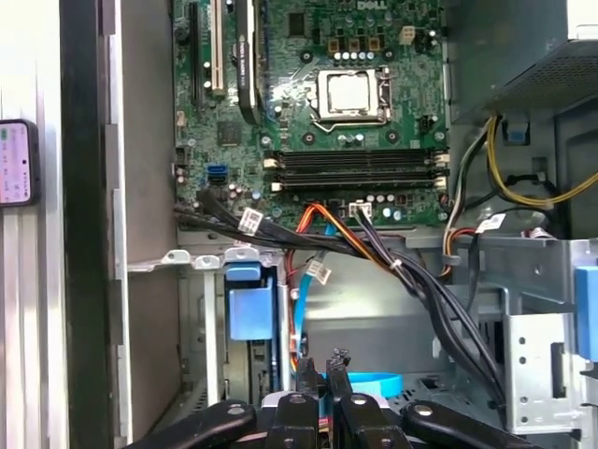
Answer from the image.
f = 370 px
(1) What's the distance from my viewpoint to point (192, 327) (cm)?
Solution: 34.1
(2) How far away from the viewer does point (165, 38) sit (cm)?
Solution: 31.9
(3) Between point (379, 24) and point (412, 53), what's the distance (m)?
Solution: 0.040
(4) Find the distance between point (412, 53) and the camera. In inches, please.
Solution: 13.2
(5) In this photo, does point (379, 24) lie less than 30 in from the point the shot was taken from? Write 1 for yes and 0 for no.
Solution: 1
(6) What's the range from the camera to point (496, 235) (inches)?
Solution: 10.1
